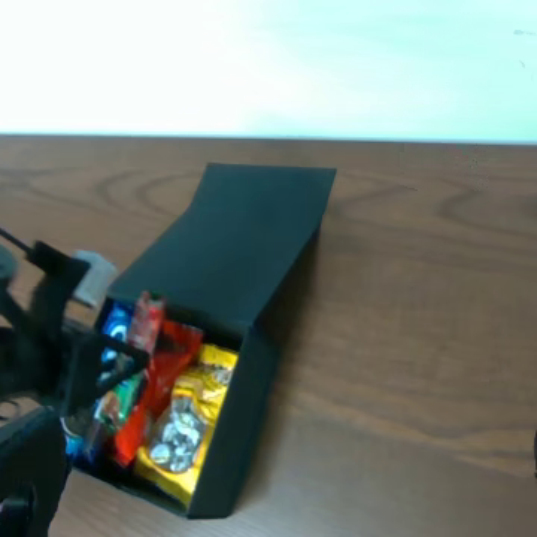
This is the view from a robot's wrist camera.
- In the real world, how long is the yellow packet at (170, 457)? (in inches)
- 5.9 in.
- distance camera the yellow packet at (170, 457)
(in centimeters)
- 47.9 cm.
